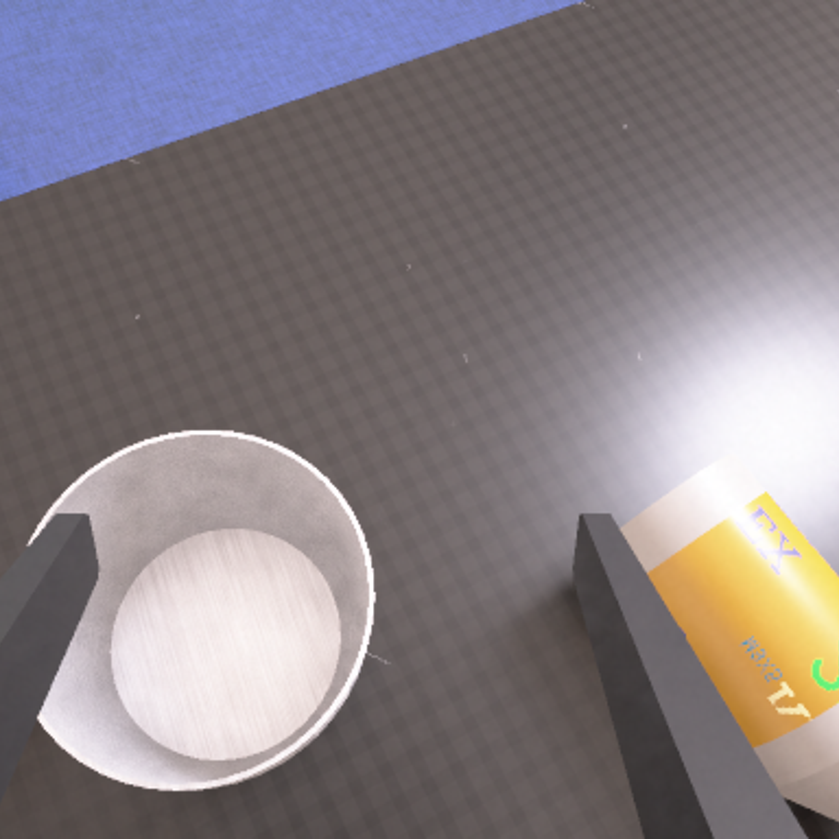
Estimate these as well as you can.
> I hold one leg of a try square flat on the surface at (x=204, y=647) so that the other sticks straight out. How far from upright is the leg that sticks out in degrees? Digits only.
0
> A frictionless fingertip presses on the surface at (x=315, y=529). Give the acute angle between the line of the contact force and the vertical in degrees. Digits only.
81
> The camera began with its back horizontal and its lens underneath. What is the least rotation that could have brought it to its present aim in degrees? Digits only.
24
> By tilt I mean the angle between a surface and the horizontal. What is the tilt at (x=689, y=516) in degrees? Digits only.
18
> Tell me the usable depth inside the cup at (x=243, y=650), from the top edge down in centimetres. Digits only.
7
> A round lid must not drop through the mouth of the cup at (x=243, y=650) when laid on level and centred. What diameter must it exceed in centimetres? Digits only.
9
